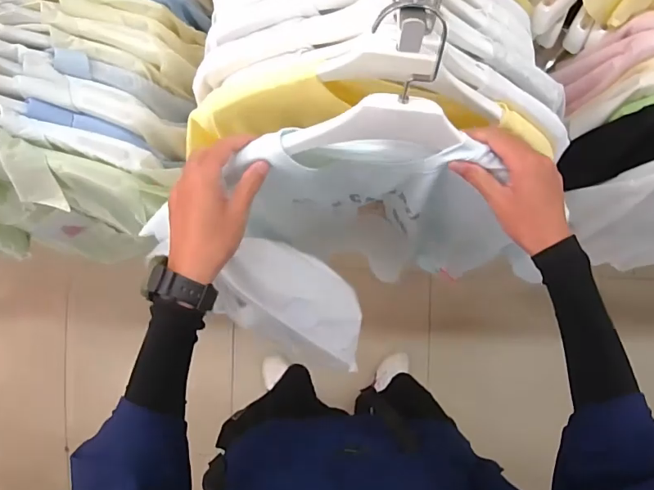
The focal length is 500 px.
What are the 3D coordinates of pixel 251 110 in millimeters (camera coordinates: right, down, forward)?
(-78, -142, 509)

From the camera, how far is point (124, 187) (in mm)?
520

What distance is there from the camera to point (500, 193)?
1.395 feet

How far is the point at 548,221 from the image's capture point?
40.7 centimetres

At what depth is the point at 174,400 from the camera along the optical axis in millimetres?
407

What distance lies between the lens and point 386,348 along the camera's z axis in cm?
147.5

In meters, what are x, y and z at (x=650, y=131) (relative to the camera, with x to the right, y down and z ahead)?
(0.418, -0.157, 0.543)

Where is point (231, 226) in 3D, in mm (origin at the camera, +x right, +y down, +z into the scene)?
(-81, -16, 422)

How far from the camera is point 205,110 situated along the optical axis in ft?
1.71

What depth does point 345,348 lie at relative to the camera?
0.57 metres

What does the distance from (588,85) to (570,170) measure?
0.13 m

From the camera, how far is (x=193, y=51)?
0.68m

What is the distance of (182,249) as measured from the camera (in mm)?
404
